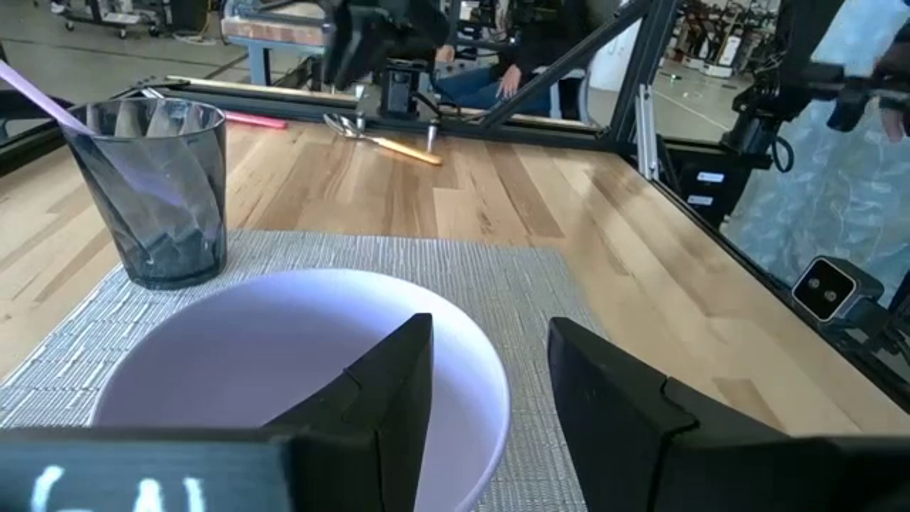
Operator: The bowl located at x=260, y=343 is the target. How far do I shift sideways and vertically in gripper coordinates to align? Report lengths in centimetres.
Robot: left 11.0 cm and down 6.3 cm
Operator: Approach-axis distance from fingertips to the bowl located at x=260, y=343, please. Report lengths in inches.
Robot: 4.2 in
